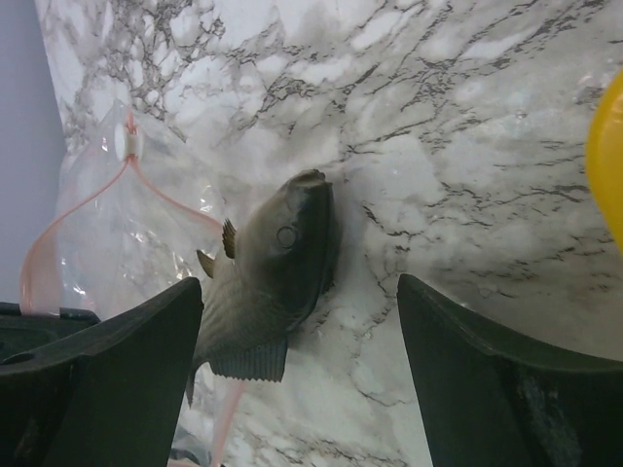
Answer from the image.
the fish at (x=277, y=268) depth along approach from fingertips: 1.4 cm.
